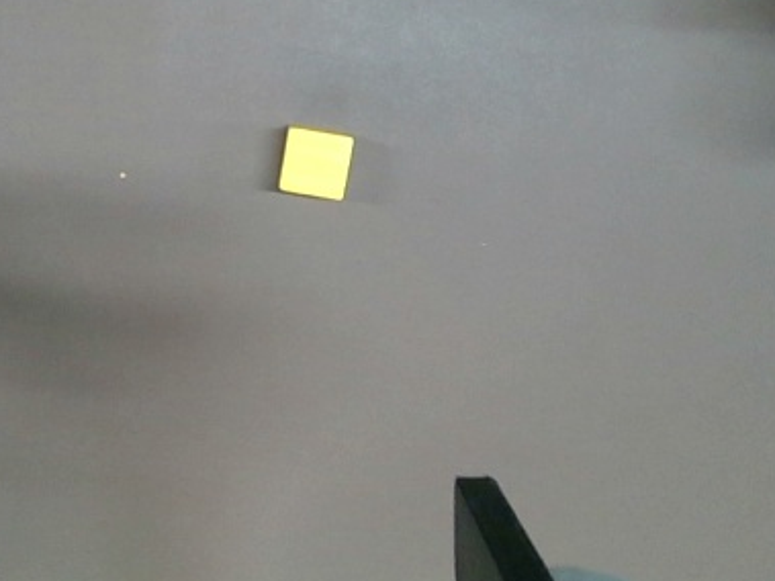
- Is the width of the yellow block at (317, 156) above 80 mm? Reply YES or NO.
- NO.
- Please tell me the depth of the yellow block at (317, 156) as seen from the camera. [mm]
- About 602 mm.
